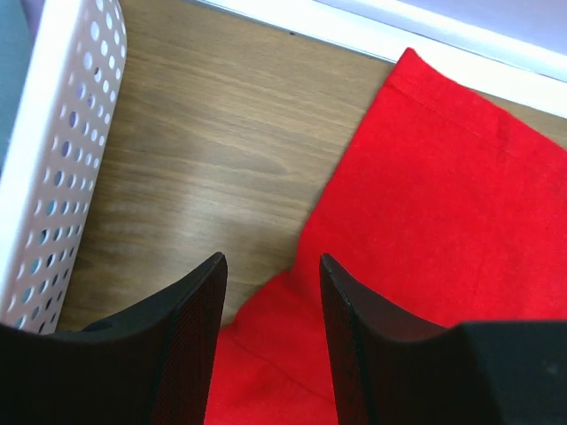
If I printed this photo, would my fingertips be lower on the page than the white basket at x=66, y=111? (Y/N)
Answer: Y
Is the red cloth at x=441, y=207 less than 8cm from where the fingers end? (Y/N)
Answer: N
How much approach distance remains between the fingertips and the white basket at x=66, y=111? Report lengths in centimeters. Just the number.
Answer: 2.6
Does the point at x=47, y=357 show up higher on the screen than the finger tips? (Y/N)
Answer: N
